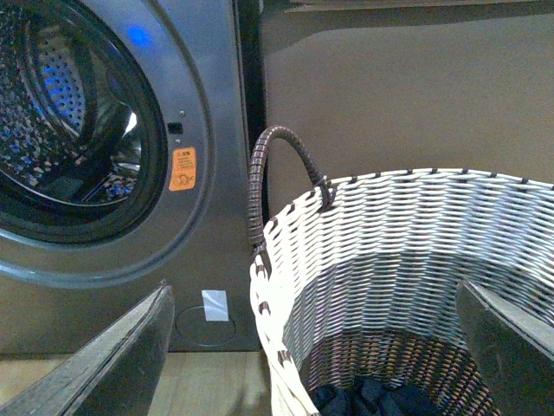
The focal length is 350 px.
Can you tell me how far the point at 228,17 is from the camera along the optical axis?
14.76 inches

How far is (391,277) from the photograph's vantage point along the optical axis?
50.0 centimetres

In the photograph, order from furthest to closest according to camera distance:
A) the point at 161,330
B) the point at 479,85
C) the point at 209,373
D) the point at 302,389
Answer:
the point at 209,373 > the point at 479,85 > the point at 302,389 > the point at 161,330

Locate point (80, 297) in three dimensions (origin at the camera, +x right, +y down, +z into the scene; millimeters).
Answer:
(-352, 153, 611)

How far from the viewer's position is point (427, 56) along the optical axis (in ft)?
1.324

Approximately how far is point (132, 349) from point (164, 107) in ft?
1.319

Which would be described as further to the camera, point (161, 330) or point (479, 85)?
point (479, 85)

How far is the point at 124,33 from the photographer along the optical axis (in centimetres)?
38.5

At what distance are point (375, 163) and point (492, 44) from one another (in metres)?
0.188

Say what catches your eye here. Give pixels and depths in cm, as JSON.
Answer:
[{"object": "dark navy clothes", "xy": [372, 401], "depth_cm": 51.2}, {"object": "white woven basket", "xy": [415, 235], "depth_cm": 46.6}]

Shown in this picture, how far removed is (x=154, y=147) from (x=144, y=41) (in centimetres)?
13.1

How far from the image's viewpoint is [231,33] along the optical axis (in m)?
0.383

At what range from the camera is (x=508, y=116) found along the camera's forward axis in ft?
1.430

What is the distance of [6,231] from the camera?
54.8 centimetres

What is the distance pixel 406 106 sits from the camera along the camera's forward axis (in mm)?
433

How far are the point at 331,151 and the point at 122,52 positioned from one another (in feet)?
0.932

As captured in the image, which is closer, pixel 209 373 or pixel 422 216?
pixel 422 216

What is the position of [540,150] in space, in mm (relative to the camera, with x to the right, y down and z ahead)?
(354, -83, 458)
